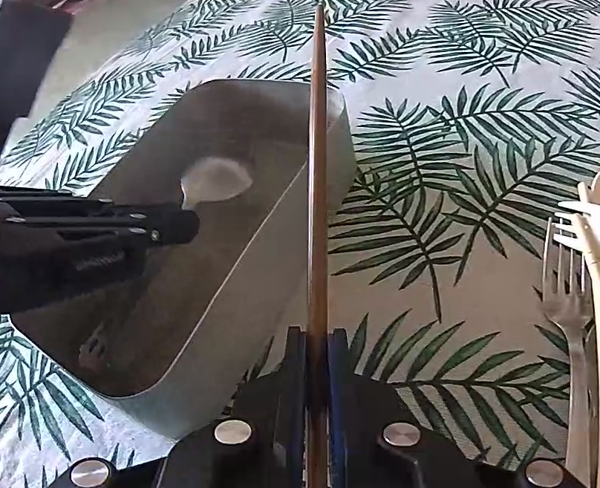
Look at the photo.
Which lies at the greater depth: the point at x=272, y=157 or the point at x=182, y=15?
the point at x=182, y=15
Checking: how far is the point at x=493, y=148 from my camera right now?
26.9 centimeters
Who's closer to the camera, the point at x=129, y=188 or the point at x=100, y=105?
the point at x=129, y=188
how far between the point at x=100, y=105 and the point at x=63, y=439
35.6 centimeters
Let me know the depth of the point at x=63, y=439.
20.9 centimeters
